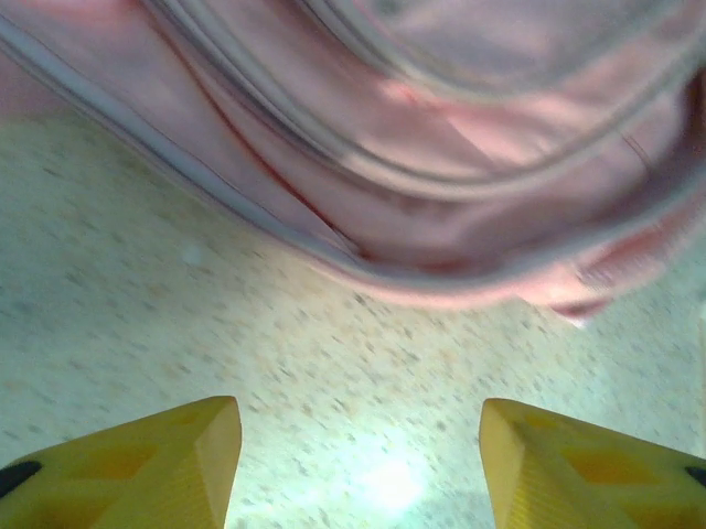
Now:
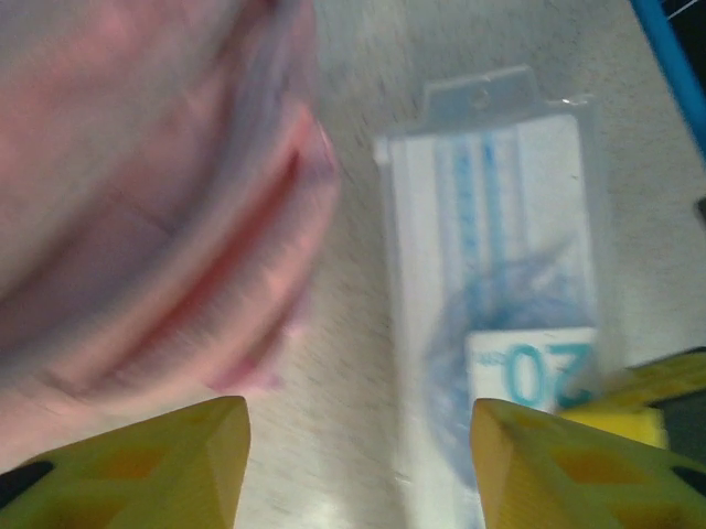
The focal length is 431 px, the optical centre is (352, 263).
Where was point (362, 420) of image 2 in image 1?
[621, 376]
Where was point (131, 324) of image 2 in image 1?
[633, 234]
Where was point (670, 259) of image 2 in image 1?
out of view
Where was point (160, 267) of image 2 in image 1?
[660, 197]
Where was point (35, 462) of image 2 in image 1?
on the gripper
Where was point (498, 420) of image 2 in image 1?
on the gripper
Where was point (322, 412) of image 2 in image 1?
[598, 359]
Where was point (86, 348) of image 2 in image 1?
[607, 241]
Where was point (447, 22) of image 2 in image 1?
out of view
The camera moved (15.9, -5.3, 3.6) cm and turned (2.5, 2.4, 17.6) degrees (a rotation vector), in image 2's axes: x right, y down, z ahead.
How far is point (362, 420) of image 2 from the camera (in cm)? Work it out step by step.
Same point in image 1: (621, 376)
Lens distortion: small
Corrected for the turn = (621, 376) rotated by (-2.5, -2.4, -17.6) degrees = (623, 310)
Disparity in x = 623 - 362 = 261 px
Pixels from centre = 623 - 352 = 271 px
Depth = (focal length * move right - pixels from centre * move ahead) / disparity = (431 * 15.9 - 271 * 3.6) / 261 = (6852.9 - 975.6) / 261 = 5877.3 / 261 = 22.5 cm
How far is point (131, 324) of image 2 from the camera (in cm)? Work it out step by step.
Same point in image 1: (633, 234)
Lens distortion: small
Corrected for the turn = (633, 234) rotated by (-2.5, -2.4, -17.6) degrees = (588, 175)
Disparity in x = 588 - 131 = 457 px
Pixels from centre = 588 - 352 = 236 px
Depth = (focal length * move right - pixels from centre * move ahead) / disparity = (431 * 15.9 - 236 * 3.6) / 457 = (6852.9 - 849.6) / 457 = 6003.3 / 457 = 13.1 cm
